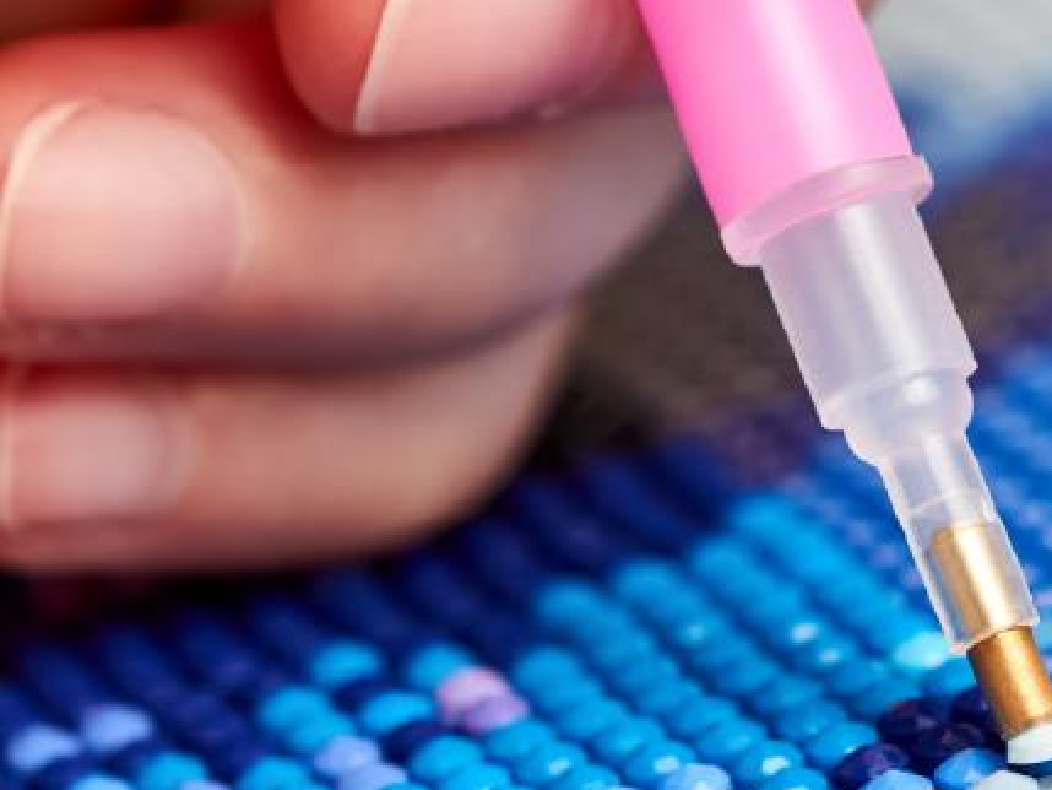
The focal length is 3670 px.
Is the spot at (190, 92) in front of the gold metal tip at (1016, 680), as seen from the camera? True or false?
false

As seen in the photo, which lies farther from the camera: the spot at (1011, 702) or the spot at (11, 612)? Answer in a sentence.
My answer is the spot at (11, 612).

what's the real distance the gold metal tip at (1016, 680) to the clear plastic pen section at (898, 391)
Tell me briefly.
Around 0.012 m, point to point.

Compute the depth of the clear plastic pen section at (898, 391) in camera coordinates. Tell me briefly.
Roughly 0.141 m from the viewpoint.

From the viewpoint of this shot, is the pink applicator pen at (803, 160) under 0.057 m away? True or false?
false

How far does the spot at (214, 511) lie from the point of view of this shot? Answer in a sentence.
Its depth is about 0.173 m.

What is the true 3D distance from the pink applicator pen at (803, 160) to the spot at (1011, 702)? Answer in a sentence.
It's about 0.022 m.

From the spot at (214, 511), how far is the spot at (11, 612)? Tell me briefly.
Just about 0.011 m.

